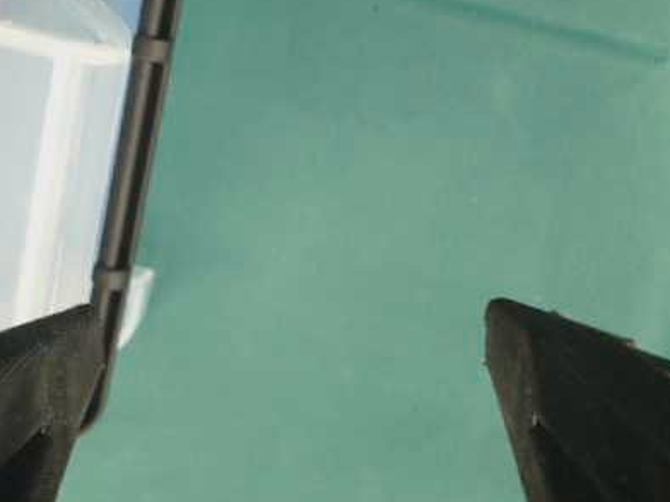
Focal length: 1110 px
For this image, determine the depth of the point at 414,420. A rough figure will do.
16 inches
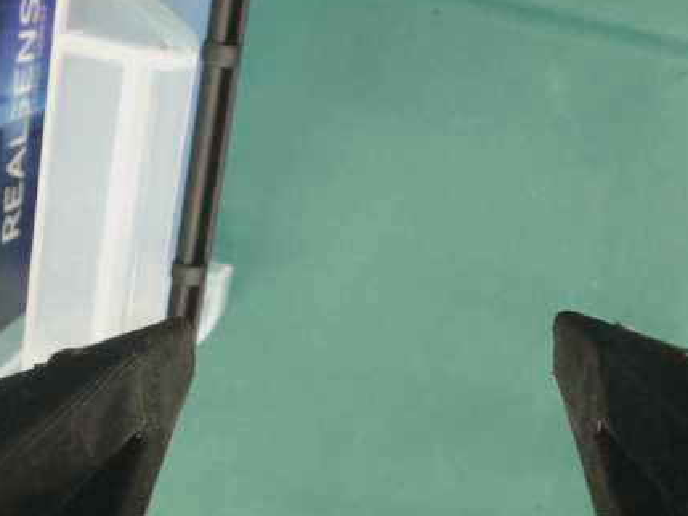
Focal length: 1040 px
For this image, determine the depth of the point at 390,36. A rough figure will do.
14 inches
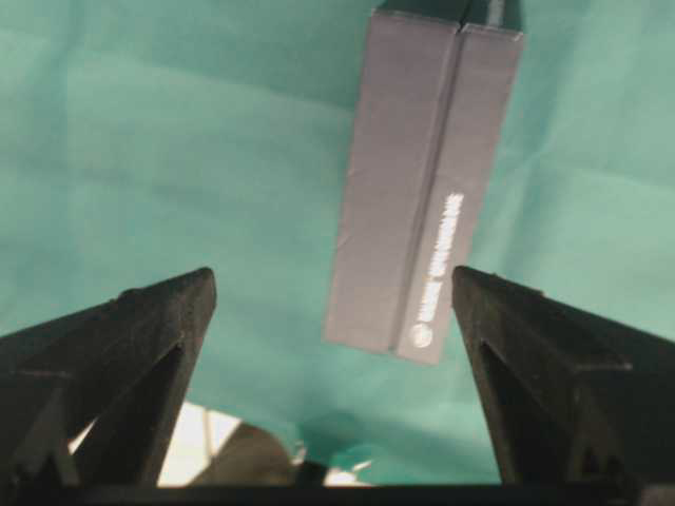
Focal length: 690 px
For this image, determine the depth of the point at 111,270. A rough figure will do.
17 inches
